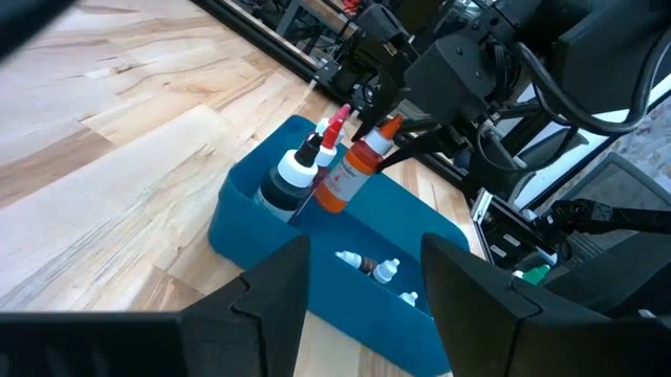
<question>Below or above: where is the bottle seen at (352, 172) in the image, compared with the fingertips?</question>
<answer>above</answer>
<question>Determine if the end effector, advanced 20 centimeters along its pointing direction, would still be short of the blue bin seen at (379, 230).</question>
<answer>yes</answer>
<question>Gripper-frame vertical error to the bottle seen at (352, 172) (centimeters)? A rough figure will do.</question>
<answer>down 4 centimeters</answer>
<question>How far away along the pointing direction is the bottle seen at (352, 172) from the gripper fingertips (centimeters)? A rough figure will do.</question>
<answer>about 22 centimeters</answer>
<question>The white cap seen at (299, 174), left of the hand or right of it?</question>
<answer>left</answer>
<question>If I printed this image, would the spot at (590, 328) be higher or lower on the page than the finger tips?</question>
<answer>lower</answer>
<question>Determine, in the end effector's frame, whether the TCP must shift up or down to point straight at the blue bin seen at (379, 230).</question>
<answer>down</answer>
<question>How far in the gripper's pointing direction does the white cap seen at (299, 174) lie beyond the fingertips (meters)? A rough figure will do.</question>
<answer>about 0.14 meters</answer>
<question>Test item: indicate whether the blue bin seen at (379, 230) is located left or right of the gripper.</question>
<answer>right</answer>
